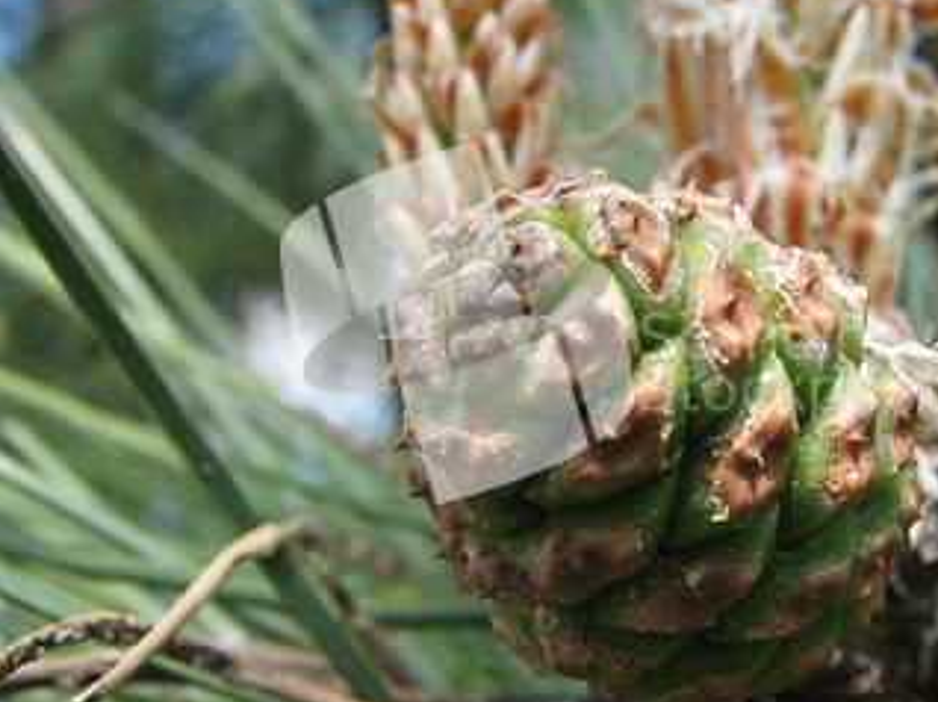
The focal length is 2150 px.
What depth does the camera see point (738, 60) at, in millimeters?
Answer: 183 mm.
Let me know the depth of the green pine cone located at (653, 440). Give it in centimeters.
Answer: 13.6 cm.
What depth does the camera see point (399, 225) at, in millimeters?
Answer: 181 mm.
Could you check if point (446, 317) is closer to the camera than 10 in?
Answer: Yes.
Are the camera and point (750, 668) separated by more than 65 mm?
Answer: Yes.
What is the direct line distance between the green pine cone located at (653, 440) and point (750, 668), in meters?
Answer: 0.021 m.
